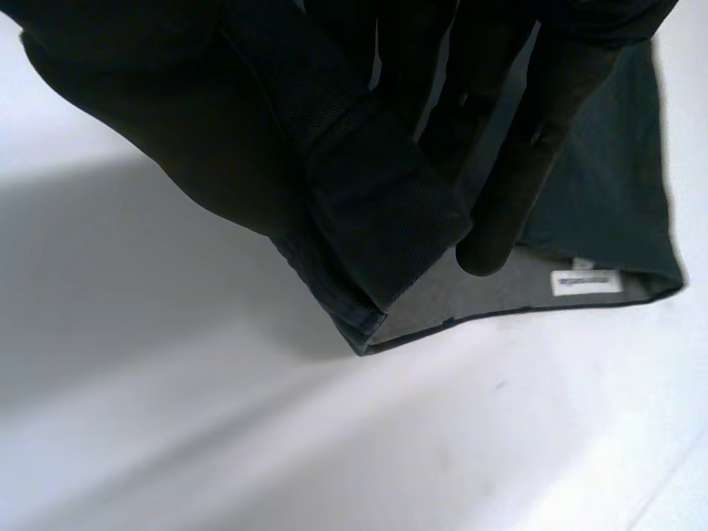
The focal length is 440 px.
What's the z-distance of the spot at pixel (358, 408) from the camera, in cm? Round it. Don't use digits.
Twenty-one centimetres
How much farther from the viewer is the white label located at (585, 282) than the spot at pixel (90, 423), in cm? Round it. Don't use digits.
Thirteen centimetres
At what distance from the camera does the spot at pixel (561, 185) appear, in cm? Round it. Don't use digits.
Twenty-nine centimetres
i need the depth for the spot at pixel (102, 394)
Measure in cm. Round it. Don't use digits.
Sixteen centimetres
Need depth of the spot at pixel (267, 332) from the camera. Measure in cm. Round it. Don't use digits.
Nineteen centimetres
What is the distance between the camera and the spot at pixel (225, 335), in cm? Round it. Don't use digits.
Eighteen centimetres
Tell me how far into the scene the spot at pixel (61, 173) sits, measured from the camera. Measure in cm. Round it. Don't use digits.
Seventeen centimetres
How much distance lies between the white label located at (585, 282) and the spot at pixel (358, 408), point to point, in cm? Round it. Don't use digits.
Nineteen centimetres
